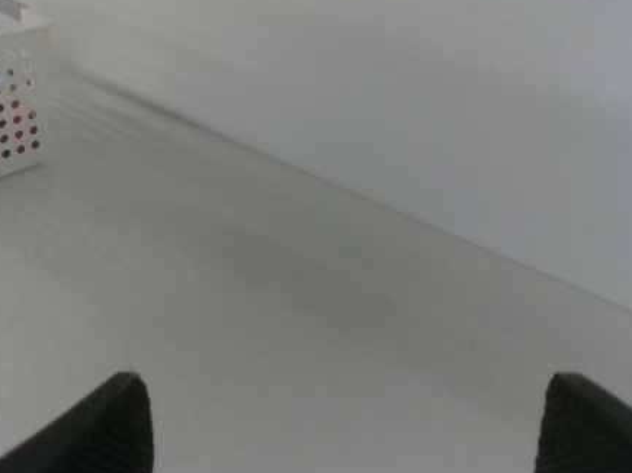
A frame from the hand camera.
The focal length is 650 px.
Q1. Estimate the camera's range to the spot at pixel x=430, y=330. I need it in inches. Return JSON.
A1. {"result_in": 21.4}

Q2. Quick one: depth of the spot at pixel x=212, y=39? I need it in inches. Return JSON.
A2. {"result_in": 28.2}

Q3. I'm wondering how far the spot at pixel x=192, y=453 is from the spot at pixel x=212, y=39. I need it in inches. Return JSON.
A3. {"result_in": 18.3}

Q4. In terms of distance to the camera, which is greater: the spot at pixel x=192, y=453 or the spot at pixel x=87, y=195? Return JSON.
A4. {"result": "spot at pixel x=87, y=195"}

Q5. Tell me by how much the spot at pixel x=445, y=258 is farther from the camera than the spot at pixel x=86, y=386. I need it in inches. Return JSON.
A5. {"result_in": 7.5}

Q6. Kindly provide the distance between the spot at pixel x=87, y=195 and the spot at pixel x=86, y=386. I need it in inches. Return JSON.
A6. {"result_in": 10.0}

